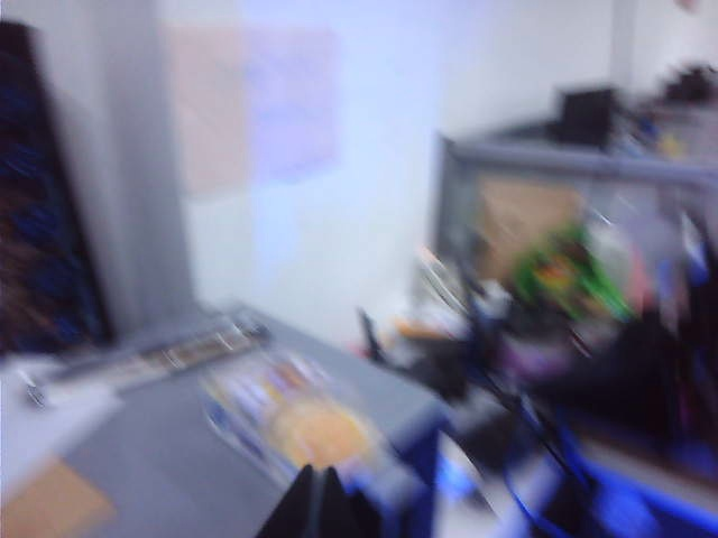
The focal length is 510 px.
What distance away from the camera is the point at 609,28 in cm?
210.2

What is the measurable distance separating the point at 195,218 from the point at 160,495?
0.411 metres

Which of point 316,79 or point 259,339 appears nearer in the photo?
point 259,339

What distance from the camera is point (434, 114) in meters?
1.051

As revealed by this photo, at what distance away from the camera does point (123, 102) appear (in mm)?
691

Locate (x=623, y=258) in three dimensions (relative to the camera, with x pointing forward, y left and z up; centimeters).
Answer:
(96.0, -47.7, 2.3)

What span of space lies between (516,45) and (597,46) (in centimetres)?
70.3

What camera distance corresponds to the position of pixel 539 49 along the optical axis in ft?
5.486

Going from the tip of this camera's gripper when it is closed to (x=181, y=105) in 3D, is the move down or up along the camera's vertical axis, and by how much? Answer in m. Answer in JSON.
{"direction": "up", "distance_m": 0.240}

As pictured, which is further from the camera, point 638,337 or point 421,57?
point 421,57

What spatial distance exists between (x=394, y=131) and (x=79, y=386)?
69.5cm

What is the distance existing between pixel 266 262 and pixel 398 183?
0.349 m

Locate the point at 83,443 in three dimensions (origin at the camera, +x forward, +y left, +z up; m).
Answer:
(0.400, 0.223, -0.135)

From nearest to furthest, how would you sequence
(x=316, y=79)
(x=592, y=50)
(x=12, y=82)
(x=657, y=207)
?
(x=657, y=207) < (x=12, y=82) < (x=316, y=79) < (x=592, y=50)

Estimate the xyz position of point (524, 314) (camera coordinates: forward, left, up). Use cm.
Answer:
(97.8, -29.9, -8.5)

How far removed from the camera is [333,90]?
81.6cm

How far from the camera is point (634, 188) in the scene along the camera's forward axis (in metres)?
1.010

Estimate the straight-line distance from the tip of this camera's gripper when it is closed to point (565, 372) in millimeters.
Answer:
232

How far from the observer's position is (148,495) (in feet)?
1.161

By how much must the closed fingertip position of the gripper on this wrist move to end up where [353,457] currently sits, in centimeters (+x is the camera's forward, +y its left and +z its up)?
(26.6, 0.1, -9.5)

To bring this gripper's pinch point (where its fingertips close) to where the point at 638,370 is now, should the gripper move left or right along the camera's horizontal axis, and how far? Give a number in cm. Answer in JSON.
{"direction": "right", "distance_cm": 14.7}

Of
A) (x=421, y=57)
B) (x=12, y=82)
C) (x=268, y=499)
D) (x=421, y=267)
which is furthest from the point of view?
(x=421, y=267)

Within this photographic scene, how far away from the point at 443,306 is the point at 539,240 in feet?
0.801

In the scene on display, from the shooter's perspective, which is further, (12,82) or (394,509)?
(12,82)

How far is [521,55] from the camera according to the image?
5.211ft

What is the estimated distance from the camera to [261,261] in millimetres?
796

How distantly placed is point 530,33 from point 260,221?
125.1 centimetres
